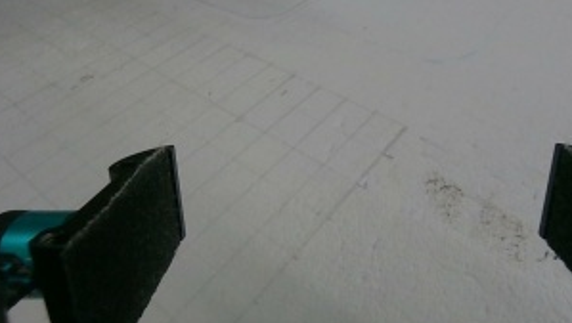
depth from camera for point (264,270)
In inches, please. Answer: 6.7
What's the depth to point (320,224)? In inches, please. Answer: 7.2
Please tell me whether point (440,67) or point (98,6) is farther from the camera. Answer: point (98,6)
Can you tell how far point (104,48) is from the camera? In inches, please. Answer: 11.4
how far away is point (274,260) from the camera in this shot
In inches, please. Answer: 6.8
Depth of point (486,107) from the viewer? In inches, please. Answer: 8.8
What is the true 3D distance from point (320,224) to point (98,6)? In inches, please. Answer: 10.5
